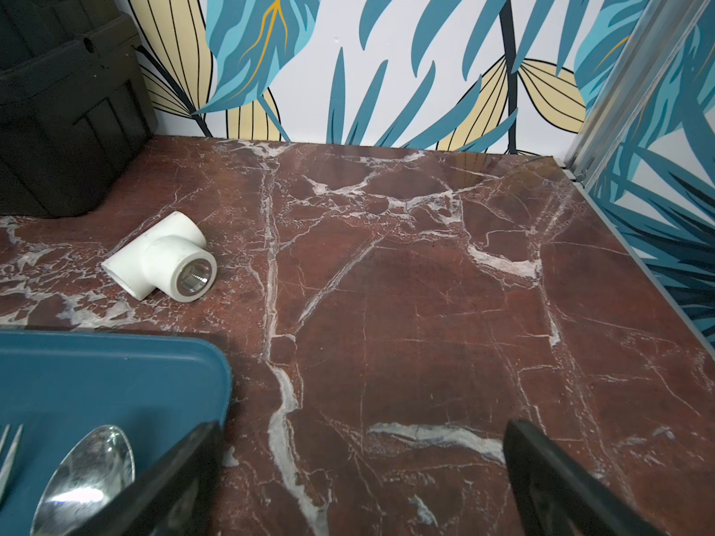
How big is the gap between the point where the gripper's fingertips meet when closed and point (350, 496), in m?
0.09

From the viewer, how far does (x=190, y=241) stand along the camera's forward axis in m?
0.23

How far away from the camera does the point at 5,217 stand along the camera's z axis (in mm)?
277

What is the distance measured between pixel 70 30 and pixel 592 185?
60.4cm

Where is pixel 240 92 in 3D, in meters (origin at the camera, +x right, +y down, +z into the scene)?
(-0.151, -0.212, 0.389)

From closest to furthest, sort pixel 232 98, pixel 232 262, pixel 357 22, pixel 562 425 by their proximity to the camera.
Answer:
pixel 562 425
pixel 232 262
pixel 357 22
pixel 232 98

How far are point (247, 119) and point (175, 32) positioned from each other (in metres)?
0.11

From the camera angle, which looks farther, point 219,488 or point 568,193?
point 568,193

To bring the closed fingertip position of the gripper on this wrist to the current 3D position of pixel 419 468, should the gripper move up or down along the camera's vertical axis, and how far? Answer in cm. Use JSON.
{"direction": "down", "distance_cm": 5.3}

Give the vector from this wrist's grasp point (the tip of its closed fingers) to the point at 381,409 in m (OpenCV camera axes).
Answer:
(0.013, 0.031, 0.089)

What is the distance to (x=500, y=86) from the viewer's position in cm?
37.5

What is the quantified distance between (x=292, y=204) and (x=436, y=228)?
5.81 inches

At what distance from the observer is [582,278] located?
0.26m

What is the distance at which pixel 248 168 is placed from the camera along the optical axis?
0.35m

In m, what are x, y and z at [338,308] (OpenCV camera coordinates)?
(-0.014, 0.029, 0.230)

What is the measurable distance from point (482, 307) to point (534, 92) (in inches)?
12.01

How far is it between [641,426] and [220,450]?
23.7 centimetres

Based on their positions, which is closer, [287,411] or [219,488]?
[219,488]

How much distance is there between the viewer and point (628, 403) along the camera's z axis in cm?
19.2

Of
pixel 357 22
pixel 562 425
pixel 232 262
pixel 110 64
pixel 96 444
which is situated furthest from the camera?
pixel 357 22

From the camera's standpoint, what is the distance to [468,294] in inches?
9.59

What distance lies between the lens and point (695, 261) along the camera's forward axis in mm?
293

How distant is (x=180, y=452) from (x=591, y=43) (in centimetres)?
50.6

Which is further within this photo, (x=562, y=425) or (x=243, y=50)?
(x=243, y=50)

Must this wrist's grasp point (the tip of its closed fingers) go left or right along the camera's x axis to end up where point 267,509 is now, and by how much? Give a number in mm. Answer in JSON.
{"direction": "left", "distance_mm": 47}

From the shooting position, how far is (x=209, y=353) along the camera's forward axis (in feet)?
0.63

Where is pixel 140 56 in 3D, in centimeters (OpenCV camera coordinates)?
(-26.4, -24.0, 36.6)
